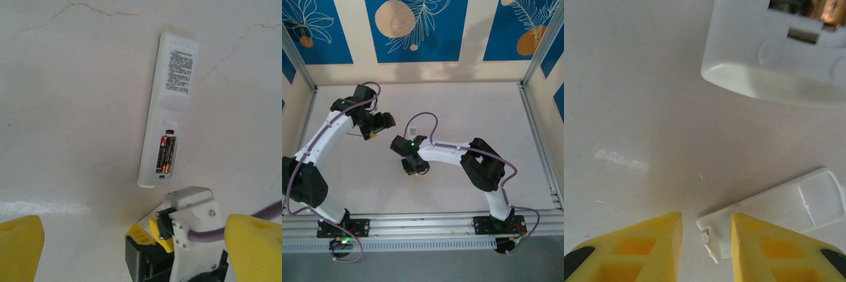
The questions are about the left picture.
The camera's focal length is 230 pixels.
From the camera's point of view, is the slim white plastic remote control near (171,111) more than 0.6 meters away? no
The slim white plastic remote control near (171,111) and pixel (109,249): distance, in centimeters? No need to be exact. ~19 centimeters
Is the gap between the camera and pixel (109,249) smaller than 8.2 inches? no
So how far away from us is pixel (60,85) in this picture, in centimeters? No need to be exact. ~23 centimeters
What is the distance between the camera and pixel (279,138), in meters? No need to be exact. ~0.40 meters
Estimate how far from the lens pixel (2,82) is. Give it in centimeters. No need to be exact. ~20 centimeters
